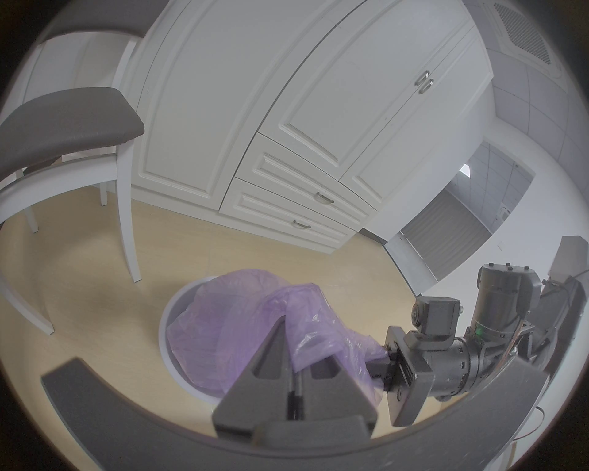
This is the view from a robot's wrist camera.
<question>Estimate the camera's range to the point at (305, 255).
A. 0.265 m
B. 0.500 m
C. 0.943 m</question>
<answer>C</answer>
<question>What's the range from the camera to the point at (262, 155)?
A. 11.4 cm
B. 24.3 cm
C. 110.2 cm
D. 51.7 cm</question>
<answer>D</answer>
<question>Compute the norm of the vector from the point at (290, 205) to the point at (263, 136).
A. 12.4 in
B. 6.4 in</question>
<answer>A</answer>
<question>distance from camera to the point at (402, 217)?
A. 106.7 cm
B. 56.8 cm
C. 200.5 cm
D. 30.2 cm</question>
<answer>C</answer>
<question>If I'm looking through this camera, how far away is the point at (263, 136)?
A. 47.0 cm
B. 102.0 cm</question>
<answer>A</answer>
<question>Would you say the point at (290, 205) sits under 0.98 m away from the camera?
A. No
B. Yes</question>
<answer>B</answer>
